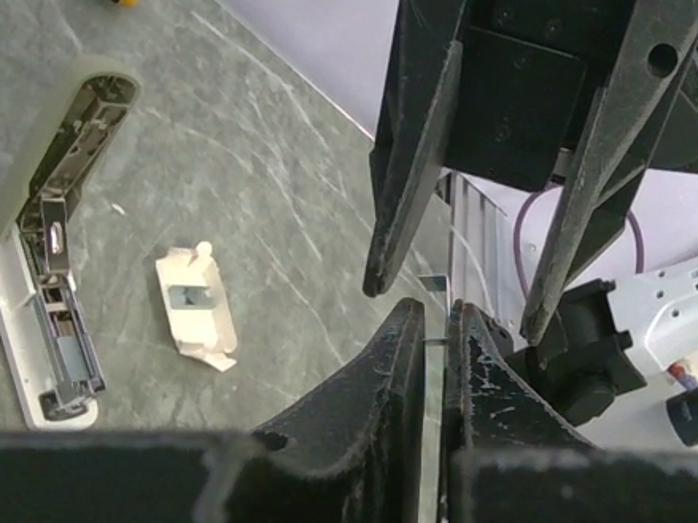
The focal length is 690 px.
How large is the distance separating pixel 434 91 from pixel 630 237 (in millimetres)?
697

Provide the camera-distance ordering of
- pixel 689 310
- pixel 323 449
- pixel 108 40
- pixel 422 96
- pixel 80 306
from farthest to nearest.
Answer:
1. pixel 108 40
2. pixel 689 310
3. pixel 80 306
4. pixel 422 96
5. pixel 323 449

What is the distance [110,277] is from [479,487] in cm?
39.4

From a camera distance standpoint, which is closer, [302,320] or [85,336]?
[85,336]

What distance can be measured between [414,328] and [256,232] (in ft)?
1.273

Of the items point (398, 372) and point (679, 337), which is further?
point (679, 337)

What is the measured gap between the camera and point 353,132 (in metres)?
0.658

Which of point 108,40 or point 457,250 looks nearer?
point 108,40

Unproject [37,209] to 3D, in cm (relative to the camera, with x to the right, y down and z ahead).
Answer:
(-14.1, -2.5, 34.3)

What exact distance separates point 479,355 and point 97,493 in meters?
0.077

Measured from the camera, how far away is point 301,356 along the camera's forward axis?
1.549 feet

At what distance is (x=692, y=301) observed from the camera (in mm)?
448

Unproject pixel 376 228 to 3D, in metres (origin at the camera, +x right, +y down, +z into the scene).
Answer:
(0.007, -0.008, 0.171)

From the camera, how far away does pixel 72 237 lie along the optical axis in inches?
15.72

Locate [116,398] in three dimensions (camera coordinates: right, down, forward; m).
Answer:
(-0.113, 0.068, 0.371)

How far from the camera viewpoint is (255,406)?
427mm

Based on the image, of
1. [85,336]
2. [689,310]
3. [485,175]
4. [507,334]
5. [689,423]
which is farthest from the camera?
[689,423]

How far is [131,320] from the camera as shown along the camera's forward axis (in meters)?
0.398

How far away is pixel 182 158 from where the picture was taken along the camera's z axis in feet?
1.596

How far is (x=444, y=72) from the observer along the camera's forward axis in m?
0.176

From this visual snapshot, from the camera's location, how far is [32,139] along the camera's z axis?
32.5 centimetres

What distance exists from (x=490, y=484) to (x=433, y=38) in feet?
0.533

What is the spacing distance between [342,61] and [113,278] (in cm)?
37.1
